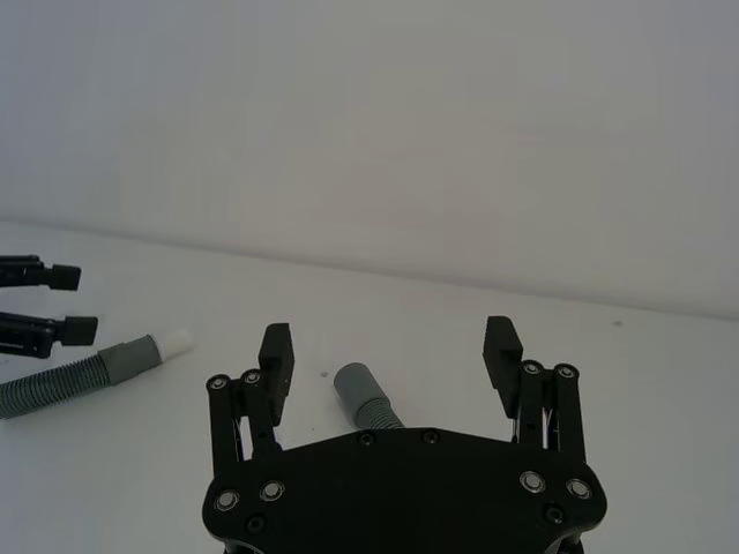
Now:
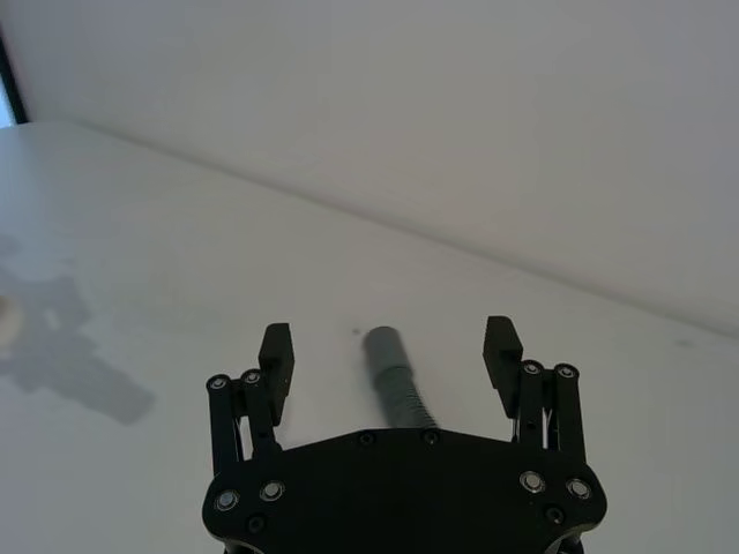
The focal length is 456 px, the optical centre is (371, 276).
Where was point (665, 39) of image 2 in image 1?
[541, 73]
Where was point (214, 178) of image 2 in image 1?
[141, 250]
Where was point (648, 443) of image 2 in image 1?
[603, 425]
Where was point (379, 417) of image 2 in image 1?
hidden
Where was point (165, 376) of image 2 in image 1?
[129, 464]
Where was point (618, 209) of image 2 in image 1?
[532, 221]
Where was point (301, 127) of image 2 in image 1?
[226, 188]
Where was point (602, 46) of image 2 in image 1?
[491, 84]
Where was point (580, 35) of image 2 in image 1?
[471, 76]
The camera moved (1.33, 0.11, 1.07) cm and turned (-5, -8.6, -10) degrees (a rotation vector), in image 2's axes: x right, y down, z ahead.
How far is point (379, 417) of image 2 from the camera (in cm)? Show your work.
Match in image 1: hidden, so can't triangulate
Estimated depth ≈ 29.2 cm
